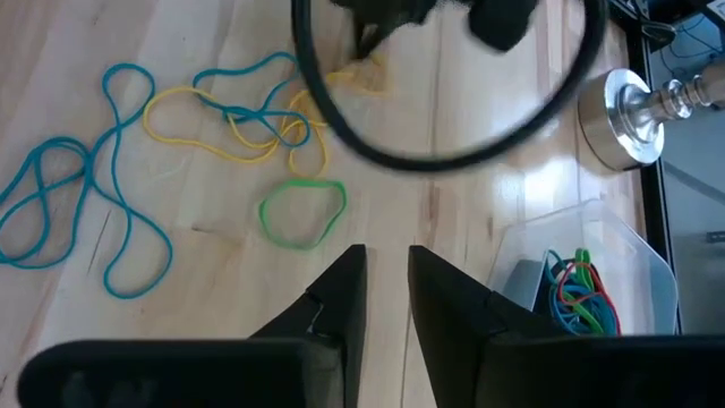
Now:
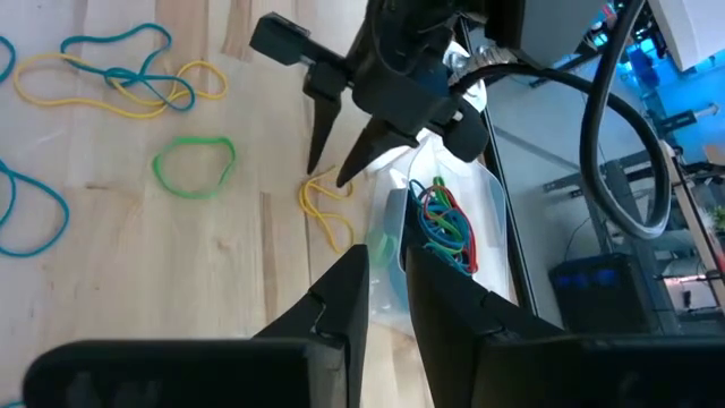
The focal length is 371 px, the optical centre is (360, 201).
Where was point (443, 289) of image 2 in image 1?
on the gripper
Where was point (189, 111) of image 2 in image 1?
[303, 148]
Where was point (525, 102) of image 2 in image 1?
[699, 128]
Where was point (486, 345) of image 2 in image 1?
on the gripper
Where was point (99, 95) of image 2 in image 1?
[217, 134]
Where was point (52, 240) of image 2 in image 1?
[153, 284]
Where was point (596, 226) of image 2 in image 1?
out of view
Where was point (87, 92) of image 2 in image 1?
[210, 127]
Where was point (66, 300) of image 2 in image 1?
hidden
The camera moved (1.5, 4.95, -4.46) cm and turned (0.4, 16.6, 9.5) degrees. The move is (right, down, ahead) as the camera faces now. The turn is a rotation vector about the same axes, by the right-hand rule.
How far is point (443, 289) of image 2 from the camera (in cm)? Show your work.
In image 1: it moves with the camera, so can't triangulate
Estimated depth ≈ 7.9 cm
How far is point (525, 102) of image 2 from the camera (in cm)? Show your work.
In image 1: (699, 128)
Lens distortion: small
With the camera's turn undone = (699, 128) rotated by (-0.4, -16.6, -9.5) degrees = (527, 106)
Shift in y = 106 − 102 = 4 px, too small to triangulate
Estimated depth ≈ 333.0 cm
